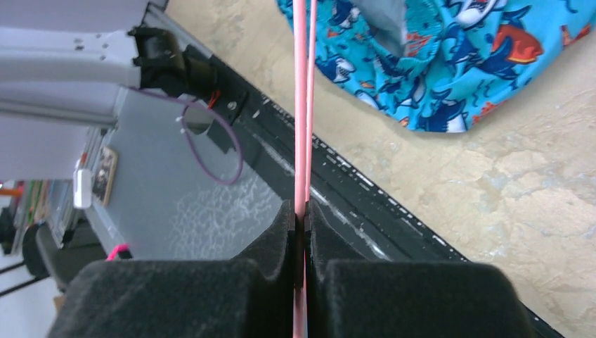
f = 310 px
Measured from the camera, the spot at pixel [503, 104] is 0.322 m away.
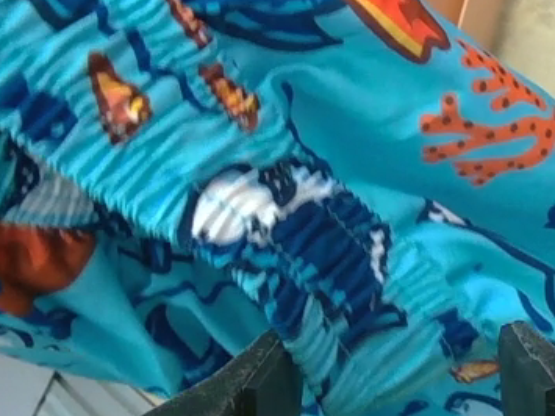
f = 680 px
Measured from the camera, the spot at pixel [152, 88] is 0.135 m away.
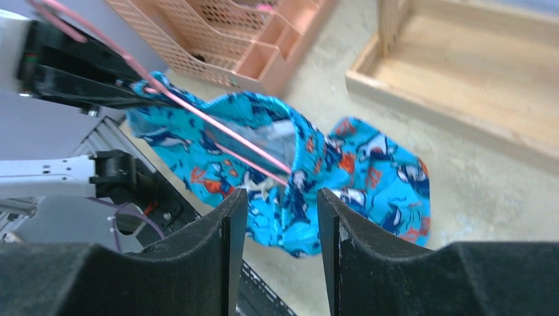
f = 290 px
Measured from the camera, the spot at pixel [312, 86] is 0.613 m away.
